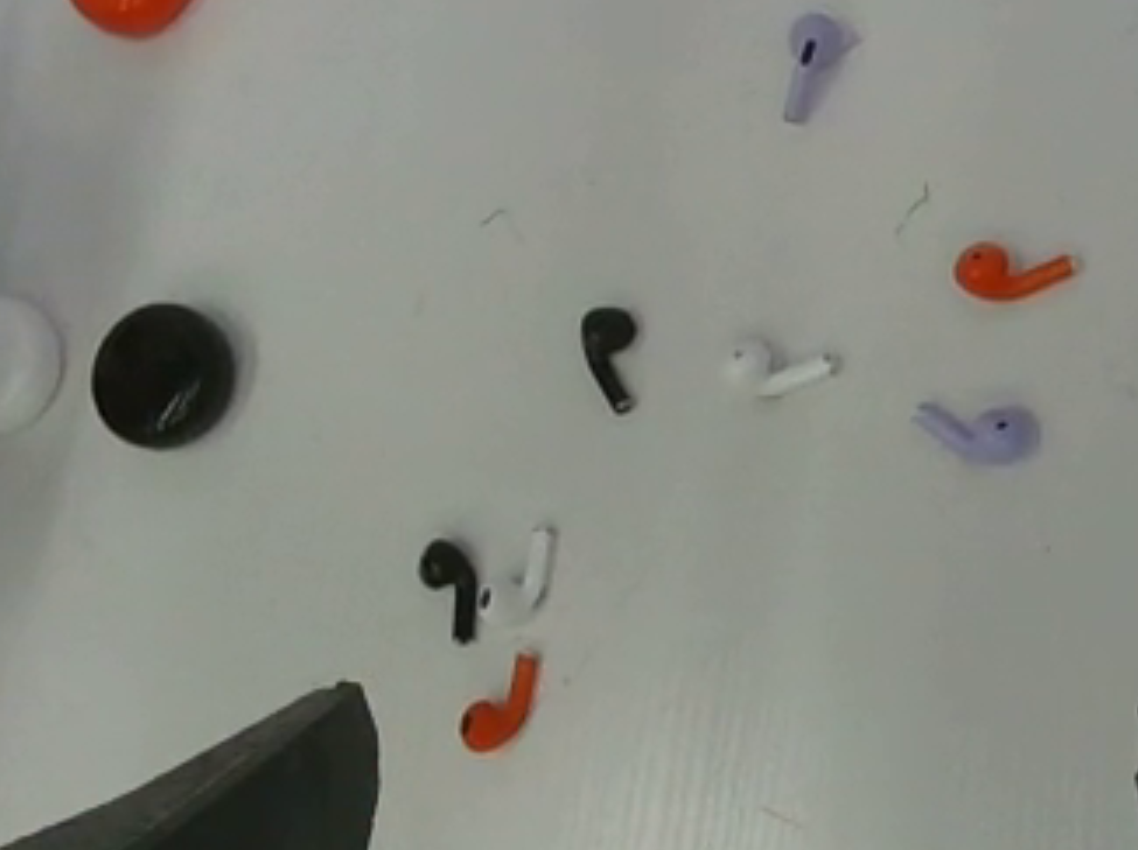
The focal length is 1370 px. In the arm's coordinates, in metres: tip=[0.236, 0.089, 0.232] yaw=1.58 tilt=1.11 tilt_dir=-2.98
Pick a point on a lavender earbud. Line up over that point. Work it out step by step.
Lavender earbud: pixel (999, 435)
Where the gripper would land: (1009, 788)
Gap right in the image ≈ 0.002 m
Gap up in the image ≈ 0.093 m
Image right, in the arm's axes = (cos(yaw), sin(yaw)) = (cos(1.58), sin(1.58)) = (-0.009, 1.000)
Image up, in the arm's axes = (-sin(yaw), cos(yaw)) = (-1.000, -0.009)
Move = gap right × image right + gap up × image up = 0.002 × (-0.009, 1.000) + 0.093 × (-1.000, -0.009) = (-0.093, 0.001) m
Goal = tip + move = (0.236, 0.089) + (-0.093, 0.001) = (0.143, 0.090) m
Distance to move = √((-0.093)² + 0.001²) = 0.093 m
Lined up to begin with (within 0.02 m)? 0.093 ≥ 0.02, so no
